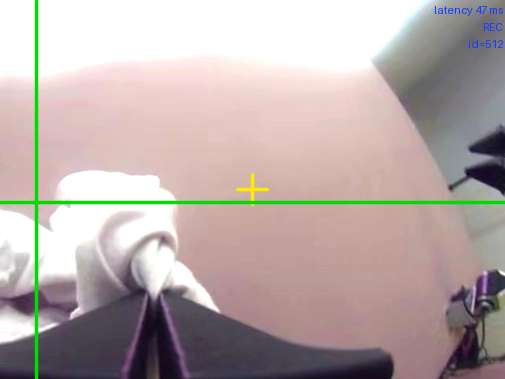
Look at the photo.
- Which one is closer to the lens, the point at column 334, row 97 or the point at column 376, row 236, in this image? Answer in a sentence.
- Weighing the point at column 334, row 97 against the point at column 376, row 236 for camera distance, the nearer is the point at column 376, row 236.
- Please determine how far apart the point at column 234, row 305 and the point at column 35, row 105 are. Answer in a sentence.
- Measured in 3D, the distance from the point at column 234, row 305 to the point at column 35, row 105 is 35.9cm.
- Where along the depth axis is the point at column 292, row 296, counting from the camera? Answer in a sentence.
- The depth at the point at column 292, row 296 is 44.3cm.
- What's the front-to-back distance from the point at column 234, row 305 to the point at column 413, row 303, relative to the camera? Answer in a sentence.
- The depth offset of the point at column 413, row 303 relative to the point at column 234, row 305 is 18.8cm.
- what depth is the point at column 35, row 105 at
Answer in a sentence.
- The depth of the point at column 35, row 105 is 36.7cm.
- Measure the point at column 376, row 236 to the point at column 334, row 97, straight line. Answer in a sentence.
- Going straight from the point at column 376, row 236 to the point at column 334, row 97 covers 31.0cm.
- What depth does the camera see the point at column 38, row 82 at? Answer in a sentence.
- Seen from the camera, the point at column 38, row 82 lies at a depth of 38.3cm.
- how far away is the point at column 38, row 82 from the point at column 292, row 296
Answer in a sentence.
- The point at column 292, row 296 and the point at column 38, row 82 are 45.2cm apart.
